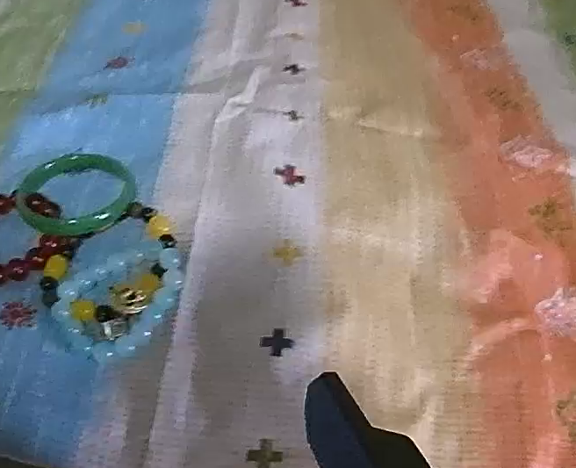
Is it the spot at pixel column 453, row 221 or the spot at pixel column 108, row 463 that's closer to the camera? spot at pixel column 108, row 463
Is it the spot at pixel column 0, row 34 or the spot at pixel column 273, row 143 that's closer to the camera? spot at pixel column 273, row 143
Is it the spot at pixel column 214, row 79 or the spot at pixel column 126, row 363 that's closer to the camera? spot at pixel column 126, row 363
How far is it from the spot at pixel column 0, row 34 over to the spot at pixel column 273, row 143 in metres? Digits only. 0.282
Give me the depth of the spot at pixel column 544, row 140. Give it in metres. Digits only. 0.408
Measure how far the spot at pixel column 108, row 463 and the spot at pixel column 453, row 221 are from each other. Give it in metres. Digits only. 0.245
Estimate the true distance between the spot at pixel column 126, row 363 and the spot at pixel column 544, row 140. Give it in metres. Digits only. 0.362
